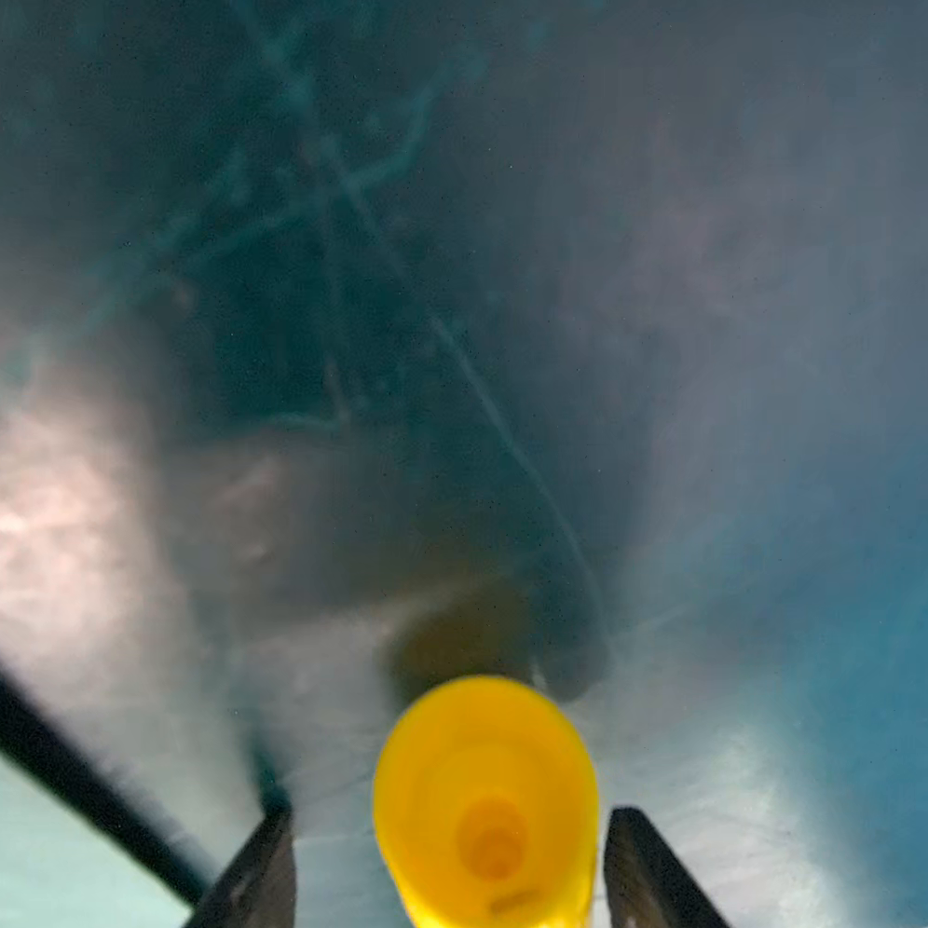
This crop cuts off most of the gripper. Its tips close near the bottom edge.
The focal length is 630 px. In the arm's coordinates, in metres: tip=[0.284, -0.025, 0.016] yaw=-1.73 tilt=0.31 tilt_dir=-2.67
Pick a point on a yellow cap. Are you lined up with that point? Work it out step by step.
Yellow cap: at (484, 798)
Spot straight below the gripper: (455, 773)
Error right in the image ≈ 0.000 m
Error up in the image ≈ 0.025 m, after correcting for the viewing angle (in raw pixels, the point is below the landing spot)
Image right, in the arm's axes = (cos(yaw), sin(yaw)) = (cos(-1.73), sin(-1.73)) = (-0.159, -0.987)
Image up, in the arm's axes = (-sin(yaw), cos(yaw)) = (0.987, -0.159)
Move = error right × image right + error up × image up = 0.000 × (-0.159, -0.987) + 0.025 × (0.987, -0.159) = (0.025, -0.004) m
Goal = tip + move = (0.284, -0.025) + (0.025, -0.004) = (0.309, -0.029) m
Length of the move = √(0.025² + (-0.004)²) = 0.025 m
Lined up (within 0.02 m)? 0.025 ≥ 0.02, so no
